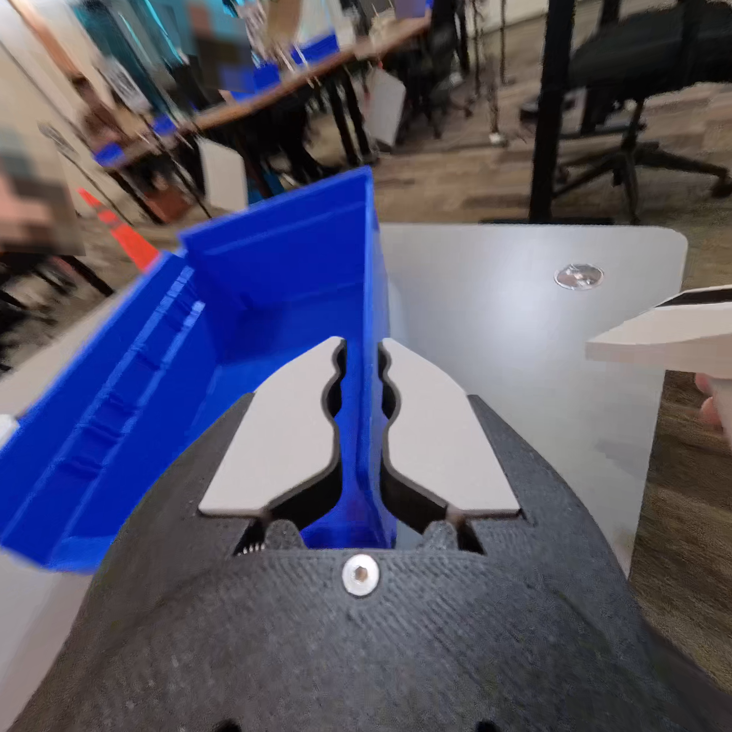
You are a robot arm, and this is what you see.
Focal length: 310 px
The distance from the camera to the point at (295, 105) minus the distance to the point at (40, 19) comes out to -207 centimetres.
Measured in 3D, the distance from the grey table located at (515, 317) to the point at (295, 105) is 236 centimetres.
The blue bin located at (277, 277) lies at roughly 34 centimetres from the camera.
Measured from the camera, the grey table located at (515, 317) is 25 centimetres away.
